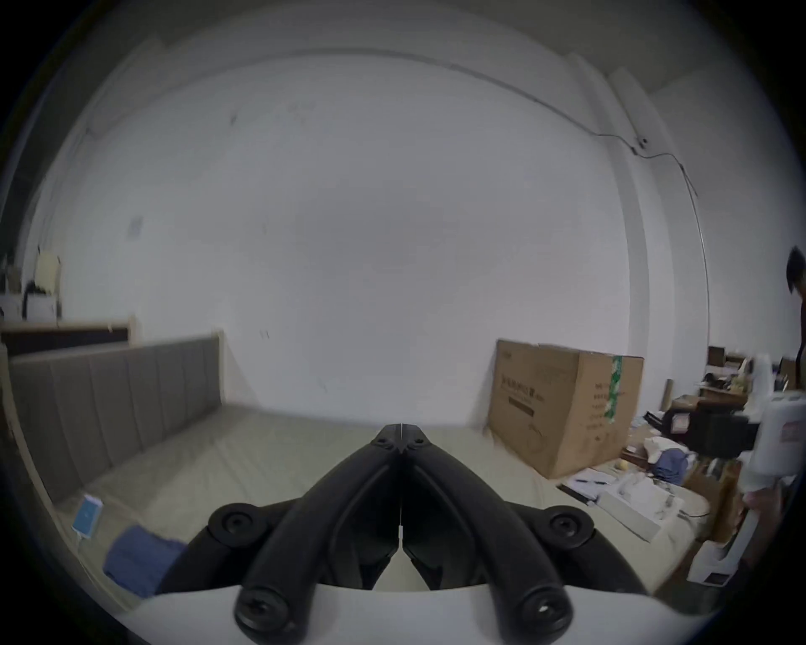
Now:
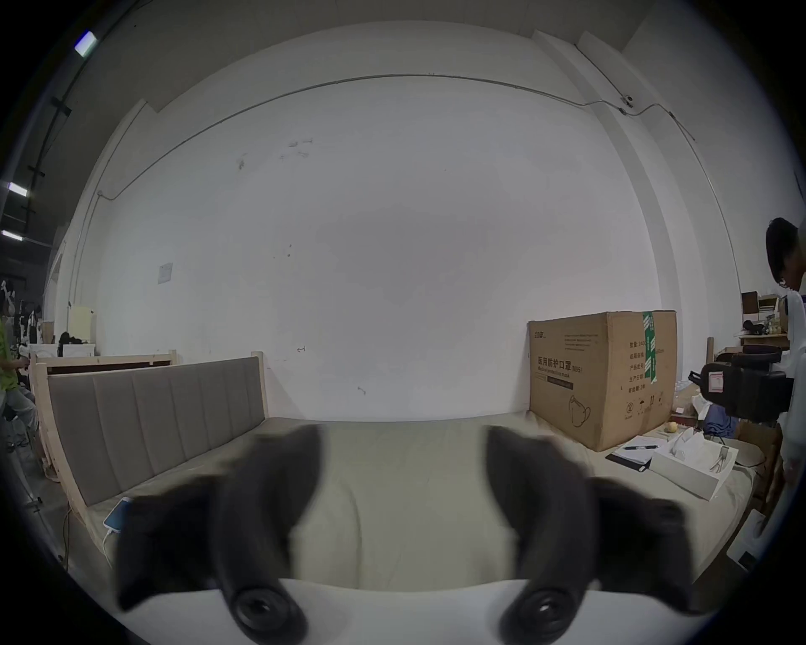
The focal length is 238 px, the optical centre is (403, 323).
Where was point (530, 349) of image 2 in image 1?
[495, 366]
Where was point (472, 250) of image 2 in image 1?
[456, 259]
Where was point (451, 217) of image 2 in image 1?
[441, 221]
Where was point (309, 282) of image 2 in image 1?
[282, 263]
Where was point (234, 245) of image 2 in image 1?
[210, 210]
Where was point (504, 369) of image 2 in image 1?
[467, 382]
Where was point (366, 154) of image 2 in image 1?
[367, 137]
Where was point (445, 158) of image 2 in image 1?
[448, 158]
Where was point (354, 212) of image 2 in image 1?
[342, 197]
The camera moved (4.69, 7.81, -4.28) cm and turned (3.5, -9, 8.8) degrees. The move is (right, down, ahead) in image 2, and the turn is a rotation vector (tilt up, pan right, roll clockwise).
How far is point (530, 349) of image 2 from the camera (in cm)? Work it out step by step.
Match in image 1: (495, 366)
Lens distortion: too large to triangulate
Depth by eye ~ 120.2 cm
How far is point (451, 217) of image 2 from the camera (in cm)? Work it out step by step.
Match in image 1: (441, 221)
Lens distortion: too large to triangulate
Depth by eye ~ 125.6 cm
